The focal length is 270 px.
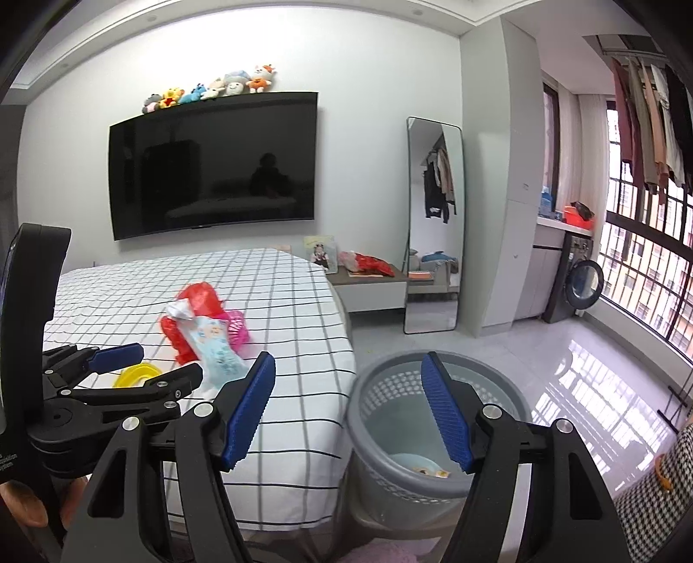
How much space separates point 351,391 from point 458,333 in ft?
5.50

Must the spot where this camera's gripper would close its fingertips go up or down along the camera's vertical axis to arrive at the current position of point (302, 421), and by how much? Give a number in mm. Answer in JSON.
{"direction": "down", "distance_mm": 98}

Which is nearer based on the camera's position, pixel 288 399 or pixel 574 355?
pixel 288 399

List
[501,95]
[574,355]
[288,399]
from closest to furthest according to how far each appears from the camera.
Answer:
[288,399]
[501,95]
[574,355]

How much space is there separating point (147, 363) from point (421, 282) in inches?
64.91

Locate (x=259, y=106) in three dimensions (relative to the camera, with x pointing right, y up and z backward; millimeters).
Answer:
(-514, 1095, -1194)

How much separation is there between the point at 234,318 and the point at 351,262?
1363 millimetres

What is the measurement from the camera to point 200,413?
0.07 metres

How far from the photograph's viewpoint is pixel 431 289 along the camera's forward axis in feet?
5.79

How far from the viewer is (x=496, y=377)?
0.37 m

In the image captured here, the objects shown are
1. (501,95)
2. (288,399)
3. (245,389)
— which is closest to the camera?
(245,389)

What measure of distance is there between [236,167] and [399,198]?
104.6 centimetres

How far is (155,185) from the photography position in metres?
1.22

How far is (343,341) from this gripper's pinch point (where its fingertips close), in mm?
276

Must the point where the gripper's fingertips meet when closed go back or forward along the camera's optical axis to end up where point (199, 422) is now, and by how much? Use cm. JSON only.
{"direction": "back", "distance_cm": 6.3}

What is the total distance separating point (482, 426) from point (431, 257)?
5.676 ft

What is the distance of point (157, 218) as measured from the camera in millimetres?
1305

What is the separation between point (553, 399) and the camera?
111.8 centimetres

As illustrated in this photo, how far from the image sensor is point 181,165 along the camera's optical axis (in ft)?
4.01

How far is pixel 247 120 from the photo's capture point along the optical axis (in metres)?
1.22

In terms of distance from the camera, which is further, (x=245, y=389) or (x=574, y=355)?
(x=574, y=355)

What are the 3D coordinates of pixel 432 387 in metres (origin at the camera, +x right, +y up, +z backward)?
(0.035, -0.038, -0.101)

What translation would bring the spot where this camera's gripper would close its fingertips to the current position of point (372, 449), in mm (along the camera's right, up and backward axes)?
(25, -129, -123)

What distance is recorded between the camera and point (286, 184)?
56.66 inches

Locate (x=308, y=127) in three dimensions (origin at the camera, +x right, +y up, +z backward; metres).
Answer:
(-0.230, 0.976, -1.320)

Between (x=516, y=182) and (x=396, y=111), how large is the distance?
89.5 centimetres

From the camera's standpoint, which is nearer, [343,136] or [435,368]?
[435,368]
